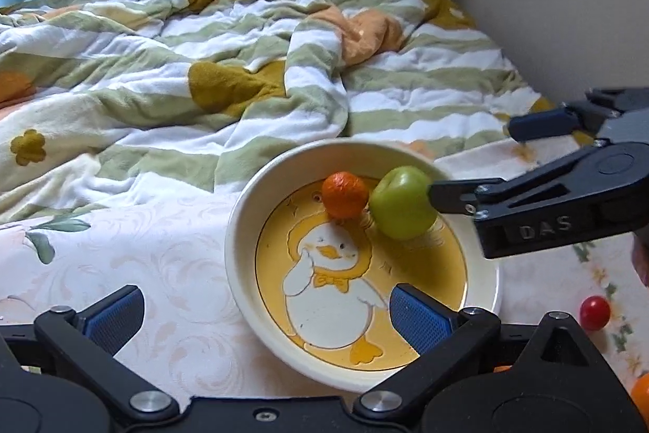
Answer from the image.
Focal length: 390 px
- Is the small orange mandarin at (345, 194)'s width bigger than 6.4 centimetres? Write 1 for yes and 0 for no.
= 0
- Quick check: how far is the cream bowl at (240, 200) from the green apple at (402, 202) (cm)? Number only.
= 11.1
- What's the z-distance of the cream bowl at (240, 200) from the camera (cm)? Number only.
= 26.5
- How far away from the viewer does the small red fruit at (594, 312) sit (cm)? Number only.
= 22.4
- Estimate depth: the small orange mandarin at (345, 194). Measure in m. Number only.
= 0.273
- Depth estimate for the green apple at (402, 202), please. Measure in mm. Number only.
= 256
